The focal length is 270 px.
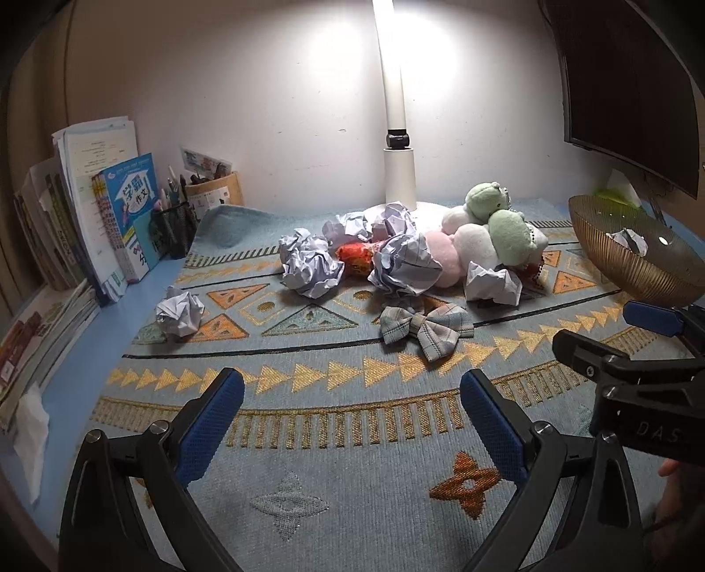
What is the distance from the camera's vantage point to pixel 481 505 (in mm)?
97

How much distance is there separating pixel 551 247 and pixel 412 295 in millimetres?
252

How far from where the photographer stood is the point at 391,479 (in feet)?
0.399

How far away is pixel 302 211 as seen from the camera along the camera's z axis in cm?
46.5

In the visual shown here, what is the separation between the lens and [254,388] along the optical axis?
0.604 feet

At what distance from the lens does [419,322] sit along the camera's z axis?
20.0 cm

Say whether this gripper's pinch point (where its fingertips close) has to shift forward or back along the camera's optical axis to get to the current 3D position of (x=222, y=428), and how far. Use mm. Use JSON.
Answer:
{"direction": "back", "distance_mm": 46}

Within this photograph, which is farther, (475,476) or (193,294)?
(193,294)

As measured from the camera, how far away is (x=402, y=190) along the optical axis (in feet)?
1.251

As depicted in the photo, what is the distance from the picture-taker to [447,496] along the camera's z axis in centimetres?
10.7

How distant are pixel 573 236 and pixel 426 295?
0.322m

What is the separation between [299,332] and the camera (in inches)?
9.07

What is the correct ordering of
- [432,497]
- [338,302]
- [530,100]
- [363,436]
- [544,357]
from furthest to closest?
1. [530,100]
2. [338,302]
3. [544,357]
4. [363,436]
5. [432,497]

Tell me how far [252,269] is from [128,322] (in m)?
0.194

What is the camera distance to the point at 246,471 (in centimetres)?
12.9

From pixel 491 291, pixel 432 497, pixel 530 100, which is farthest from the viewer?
pixel 530 100

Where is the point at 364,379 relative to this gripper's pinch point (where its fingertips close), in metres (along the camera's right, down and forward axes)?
(0.011, 0.025, 0.052)

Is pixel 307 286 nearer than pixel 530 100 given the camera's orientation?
Yes

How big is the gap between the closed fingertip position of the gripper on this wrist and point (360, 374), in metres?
0.061

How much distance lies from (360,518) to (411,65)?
0.549 meters

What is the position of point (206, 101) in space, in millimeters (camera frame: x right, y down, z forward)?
(-251, -338, 337)

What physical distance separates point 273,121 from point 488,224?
373 millimetres

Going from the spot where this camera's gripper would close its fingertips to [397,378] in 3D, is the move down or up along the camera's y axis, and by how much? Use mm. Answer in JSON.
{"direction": "down", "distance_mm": 24}

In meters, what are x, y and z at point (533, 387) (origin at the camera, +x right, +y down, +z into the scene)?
(0.130, 0.066, 0.151)

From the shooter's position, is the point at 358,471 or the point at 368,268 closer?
the point at 358,471

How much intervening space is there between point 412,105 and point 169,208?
444 millimetres

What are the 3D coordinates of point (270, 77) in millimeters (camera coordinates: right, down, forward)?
(-131, -358, 327)
